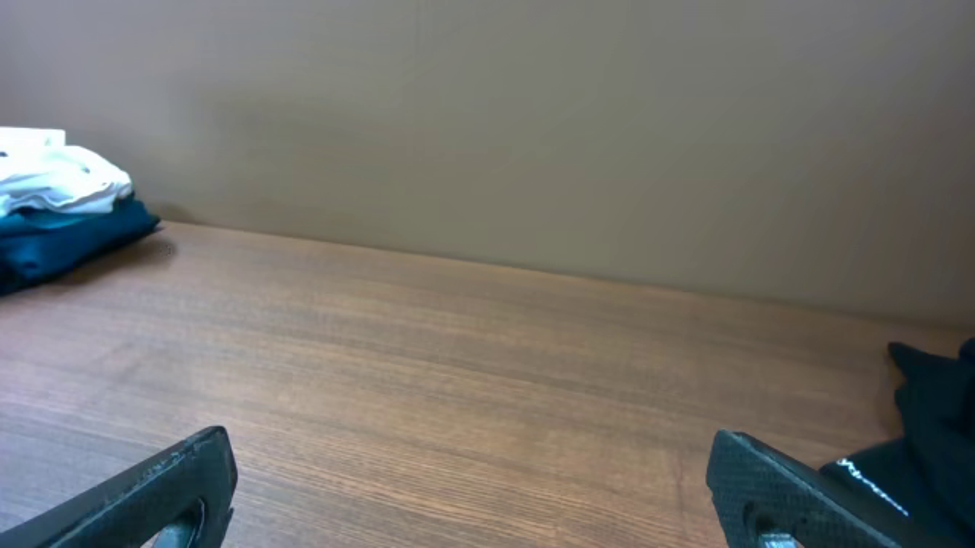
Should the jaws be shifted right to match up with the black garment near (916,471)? yes
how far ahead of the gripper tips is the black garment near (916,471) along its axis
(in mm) 185 millimetres
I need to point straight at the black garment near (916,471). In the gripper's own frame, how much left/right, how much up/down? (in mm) right by 303 millimetres and down by 198 millimetres
